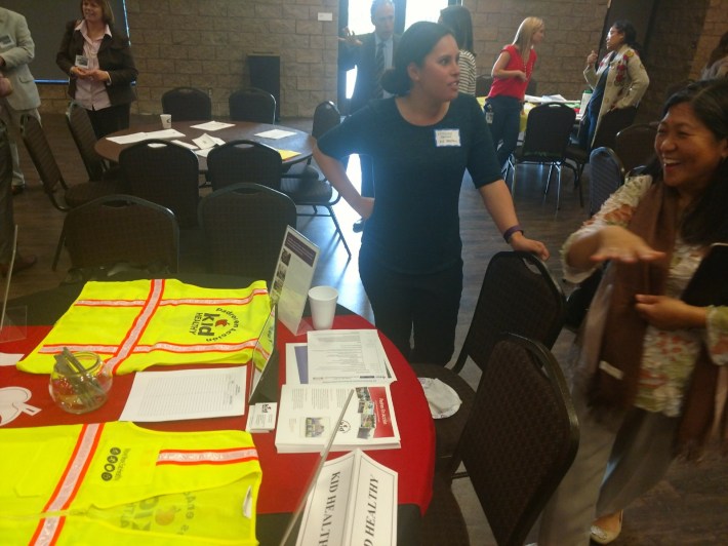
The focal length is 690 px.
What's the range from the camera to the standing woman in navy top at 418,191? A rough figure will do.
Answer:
2.0 m
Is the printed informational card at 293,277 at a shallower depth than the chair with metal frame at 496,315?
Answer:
yes
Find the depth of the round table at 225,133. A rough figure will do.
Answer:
4.0 m
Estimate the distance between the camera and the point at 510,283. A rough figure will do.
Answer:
2.1 m
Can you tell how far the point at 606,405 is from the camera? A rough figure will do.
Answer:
1.8 m
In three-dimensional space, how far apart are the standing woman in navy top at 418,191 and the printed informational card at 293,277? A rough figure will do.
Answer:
0.5 m
